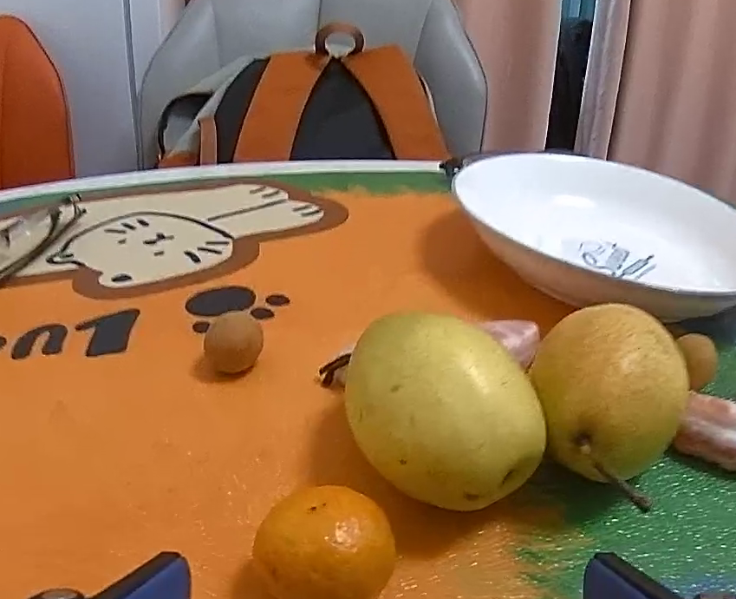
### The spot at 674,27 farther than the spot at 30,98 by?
It's 60.9 cm deeper.

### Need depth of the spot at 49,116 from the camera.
90.0 cm or so.

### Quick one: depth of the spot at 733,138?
169.1 cm from the camera.

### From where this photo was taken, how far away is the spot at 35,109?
The spot at 35,109 sits about 89.4 cm away.

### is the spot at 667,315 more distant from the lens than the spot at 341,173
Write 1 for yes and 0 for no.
0

